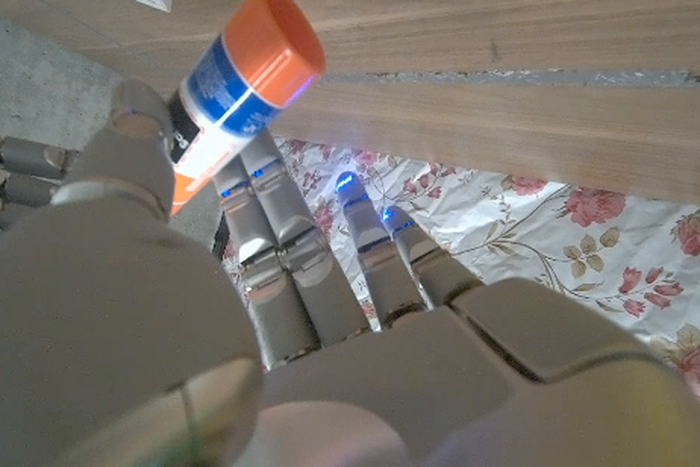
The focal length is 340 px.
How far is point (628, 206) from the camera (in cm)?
41.6
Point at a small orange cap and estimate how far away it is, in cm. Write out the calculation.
Location: (275, 49)
Opposite edges: (239, 73), (304, 16)
Apparent size = sqrt((304 - 239)^2 + (73 - 16)^2) = 86 px
Real size ≈ 2.4 cm
Distance from the camera = focal length * real size / apparent size = 340 * 2.4 / 86 = 9.5 cm
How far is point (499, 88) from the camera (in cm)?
28.3
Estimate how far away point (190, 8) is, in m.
0.318
